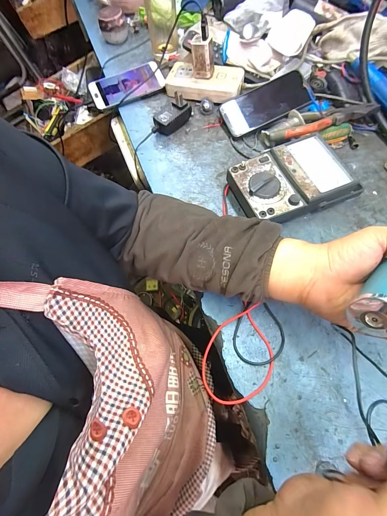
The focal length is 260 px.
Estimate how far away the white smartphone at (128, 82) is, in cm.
52.9
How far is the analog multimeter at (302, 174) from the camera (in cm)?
40.3
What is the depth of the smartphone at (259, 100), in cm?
47.5
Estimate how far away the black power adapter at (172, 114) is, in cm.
47.8
